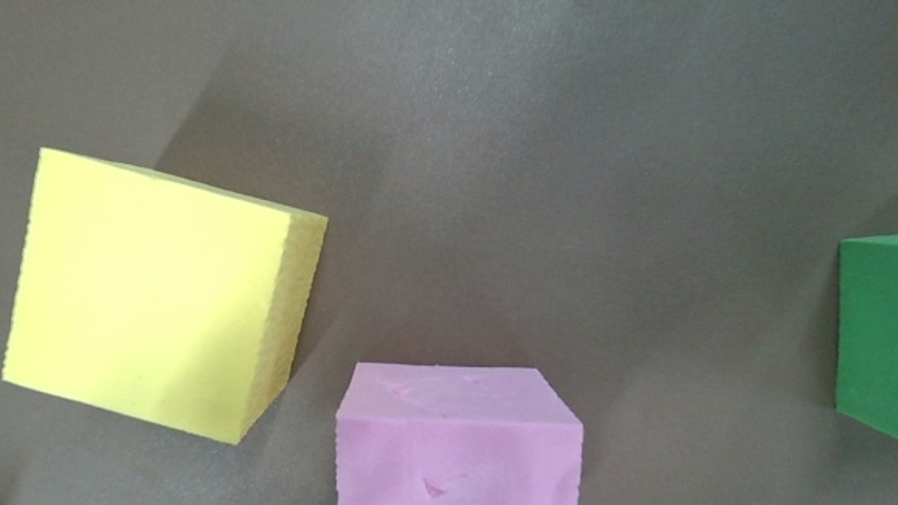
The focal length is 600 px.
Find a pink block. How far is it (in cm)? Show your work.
Pixel: (458, 457)
Opposite edges: (339, 497), (576, 504)
Span in the image = sqrt((576 - 339)^2 + (504 - 497)^2) = 237 px
Actual span: about 6.0 cm
Distance = focal length * actual span / span in the image = 600 * 6.0 / 237 = 15.2 cm
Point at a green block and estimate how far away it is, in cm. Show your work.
Pixel: (869, 259)
Opposite edges: (866, 237), (866, 423)
Span in the image = 423 - 237 = 186 px
Actual span: about 5.9 cm
Distance = focal length * actual span / span in the image = 600 * 5.9 / 186 = 19.0 cm
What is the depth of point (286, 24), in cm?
19.2
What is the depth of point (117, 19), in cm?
19.3
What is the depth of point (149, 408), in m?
0.152
